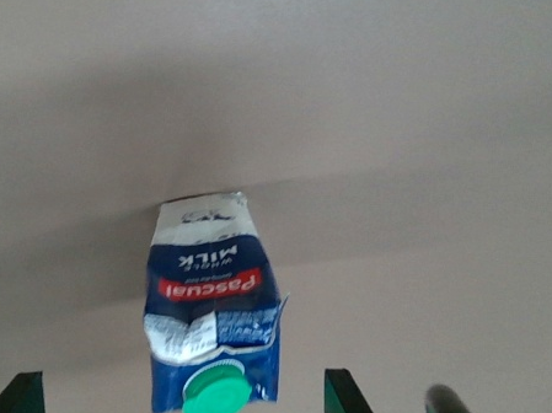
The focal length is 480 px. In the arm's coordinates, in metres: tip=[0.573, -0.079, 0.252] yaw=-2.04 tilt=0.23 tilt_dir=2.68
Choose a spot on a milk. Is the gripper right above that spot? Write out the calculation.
Milk: at (216, 294)
Going straight down, the gripper lands at: (198, 173)
Gap right in the image ≈ 0.013 m
Gap up in the image ≈ -0.016 m
Image right, in the arm's axes = (cos(yaw), sin(yaw)) = (cos(-2.04), sin(-2.04)) = (-0.452, -0.892)
Image up, in the arm's axes = (-sin(yaw), cos(yaw)) = (0.892, -0.452)
Move = gap right × image right + gap up × image up = 0.013 × (-0.452, -0.892) + (-0.016) × (0.892, -0.452) = (-0.020, -0.004) m
New position = tip + move = (0.573, -0.079) + (-0.020, -0.004) = (0.553, -0.083) m
Length of the move = √((-0.020)² + (-0.004)²) = 0.02040 m
Lined up (within 0.02 m)? 0.02040 ≥ 0.02, so no
